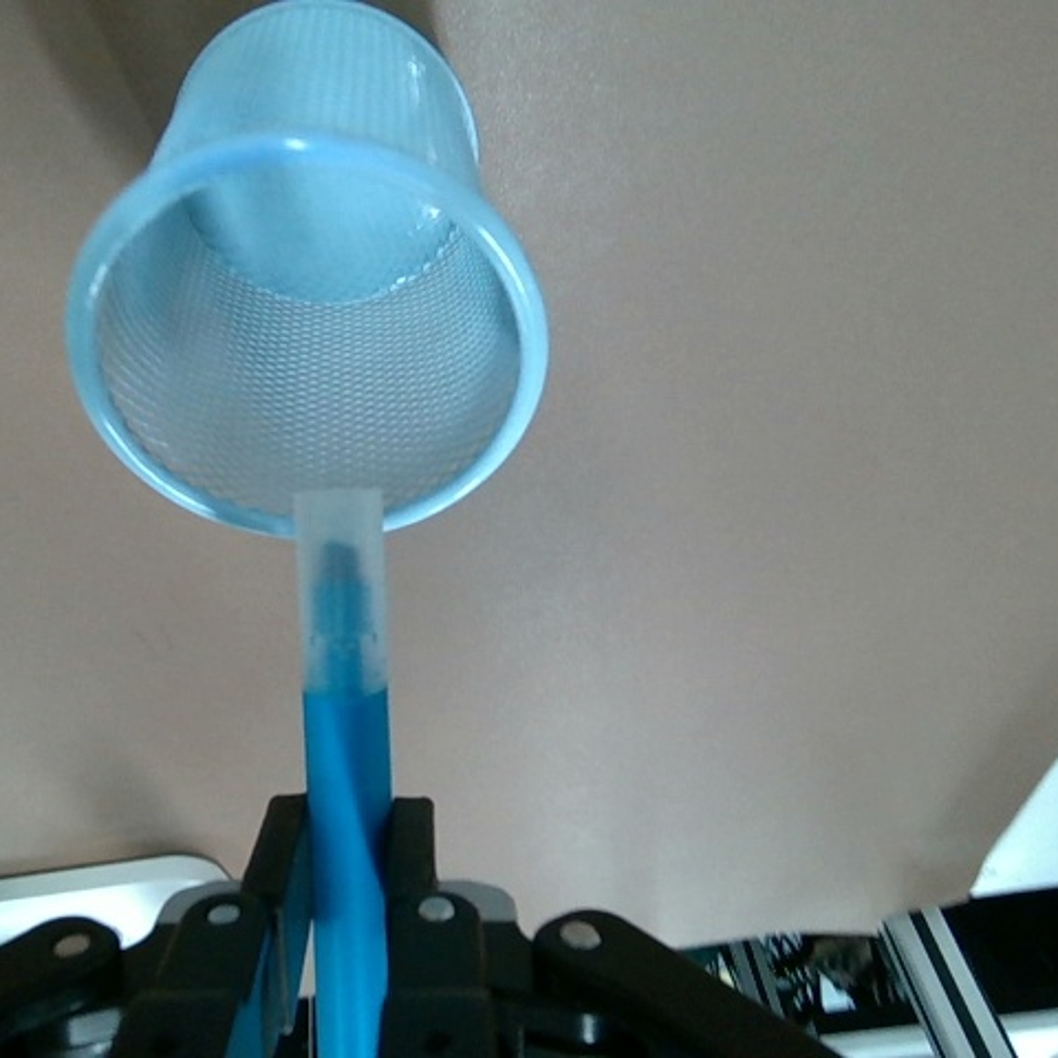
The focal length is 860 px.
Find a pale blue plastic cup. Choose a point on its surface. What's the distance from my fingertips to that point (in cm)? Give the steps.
Where the fingertips would meet: at (350, 843), depth ≈ 16.4 cm
Pale blue plastic cup: at (305, 307), depth ≈ 24.2 cm
Forward = object depth - fingertip depth = 24.2 - 16.4 = 7.8 cm
Right of the fingertips ≈ -1.8 cm
Down from the fingertips ≈ -12.4 cm
Distance = √(forward² + right² + down²) = √(7.8² + (-1.8)² + (-12.4)²) = 14.8 cm
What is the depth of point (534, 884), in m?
0.586
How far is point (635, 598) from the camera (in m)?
0.366
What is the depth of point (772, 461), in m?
0.314
